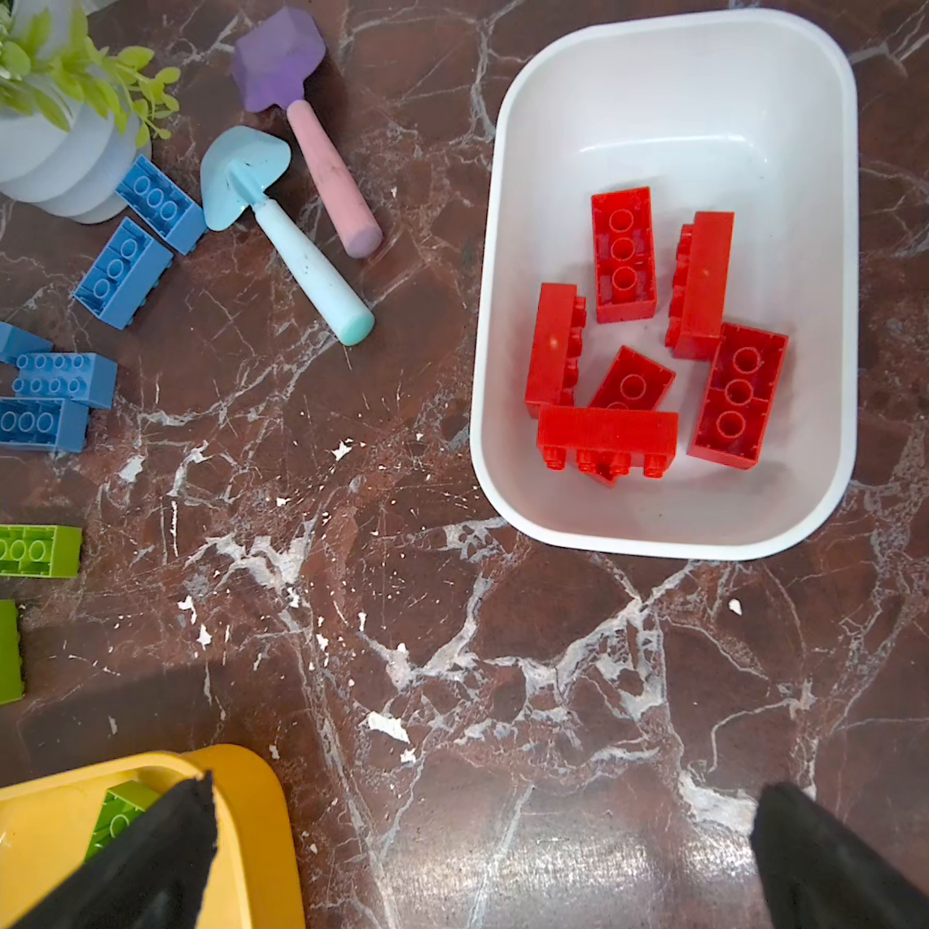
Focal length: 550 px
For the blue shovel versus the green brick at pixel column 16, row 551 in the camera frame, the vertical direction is up.
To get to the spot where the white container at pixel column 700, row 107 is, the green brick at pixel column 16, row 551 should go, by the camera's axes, 432 millimetres right, 235 millimetres up and 70 millimetres back.
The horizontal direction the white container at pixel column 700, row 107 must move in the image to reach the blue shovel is left.
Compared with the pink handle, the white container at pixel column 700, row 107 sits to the right in the photo.
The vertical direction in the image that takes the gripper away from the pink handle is down.
